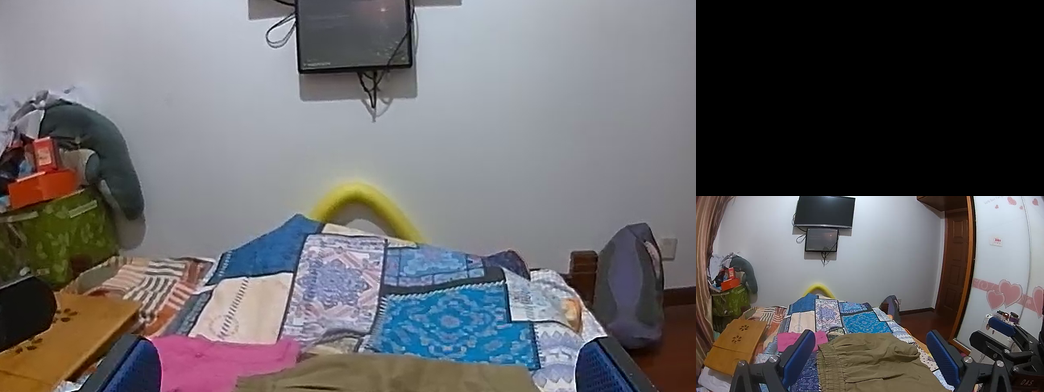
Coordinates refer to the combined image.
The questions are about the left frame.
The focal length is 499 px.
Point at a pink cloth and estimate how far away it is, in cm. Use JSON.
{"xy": [218, 367], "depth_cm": 71.2}
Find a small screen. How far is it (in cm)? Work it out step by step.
Position in the image: (354, 28)
Edges: (296, 31), (410, 26)
Span in the image = sqrt((410 - 296)**2 + (31 - 26)**2) = 114 px
Physical span ~ 38.2 cm
Depth = focal length * physical span / span in the image = 499 * 38.2 / 114 = 167.2 cm
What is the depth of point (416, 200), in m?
1.790
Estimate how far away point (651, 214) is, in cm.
171.9
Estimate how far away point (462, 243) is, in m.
1.813
